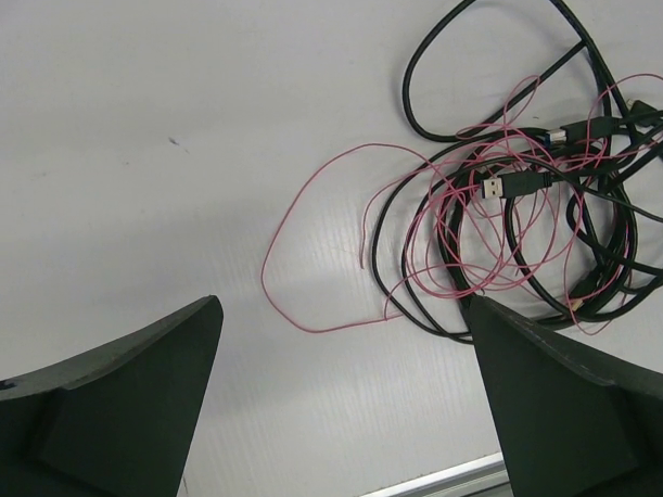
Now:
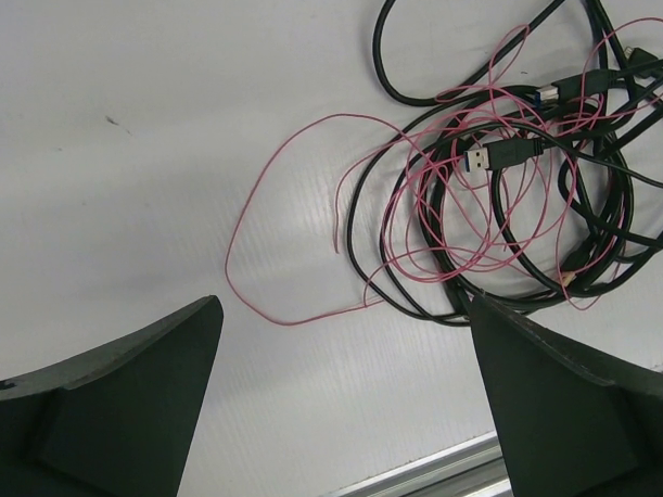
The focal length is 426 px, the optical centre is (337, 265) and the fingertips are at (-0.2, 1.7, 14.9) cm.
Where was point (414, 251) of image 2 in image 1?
[433, 266]
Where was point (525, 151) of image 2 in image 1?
[536, 182]
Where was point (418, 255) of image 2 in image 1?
[436, 272]
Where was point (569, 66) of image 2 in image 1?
[576, 114]
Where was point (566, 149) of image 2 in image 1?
[573, 183]
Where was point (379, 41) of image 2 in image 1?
[408, 84]
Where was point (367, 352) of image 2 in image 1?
[385, 363]
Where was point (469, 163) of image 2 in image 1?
[485, 190]
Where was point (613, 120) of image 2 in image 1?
[617, 161]
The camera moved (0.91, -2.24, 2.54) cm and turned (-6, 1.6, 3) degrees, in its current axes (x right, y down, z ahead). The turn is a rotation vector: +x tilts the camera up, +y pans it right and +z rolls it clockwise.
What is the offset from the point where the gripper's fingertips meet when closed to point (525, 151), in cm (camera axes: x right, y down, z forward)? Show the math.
In image 1: (536, 182)
Lens distortion: small
Corrected for the turn = (536, 182) rotated by (6, -1.6, -3) degrees = (521, 126)
Parallax in y = 126 - 151 = -25 px
Pixels from centre = 126 - 265 = -139 px
Depth = (focal length * move down - pixels from centre * move ahead) / parallax = (426 * (-2.24) - (-139) * 2.54) / (-25) = (-954.24 - (-353.06)) / (-25) = -601.18 / (-25) = 24.0 cm
Right of the camera ≈ 10.9 cm
Down from the camera ≈ -6.6 cm
From the fingertips = (right, down, depth) - fingertips = (10.9, -6.6, 24.0) - (-0.2, 1.7, 14.9) = (11.1, -8.3, 9.1) cm
Is that point where the fingertips would close? no
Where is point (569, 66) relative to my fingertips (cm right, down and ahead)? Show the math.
In image 1: (576, 114)
Lens distortion: small
Corrected for the turn = (576, 114) rotated by (6, -1.6, -3) degrees = (561, 52)
Parallax in y = 52 - 66 = -14 px
Pixels from centre = 52 - 265 = -213 px
Depth = (focal length * move down - pixels from centre * move ahead) / parallax = (426 * (-2.24) - (-213) * 2.54) / (-14) = (-954.24 - (-541.02)) / (-14) = -413.22 / (-14) = 29.5 cm
Right of the camera ≈ 16.7 cm
Down from the camera ≈ -14.2 cm
From the fingertips = (right, down, depth) - fingertips = (16.7, -14.2, 29.5) - (-0.2, 1.7, 14.9) = (16.9, -15.9, 14.6) cm
Is that point where the fingertips would close? no
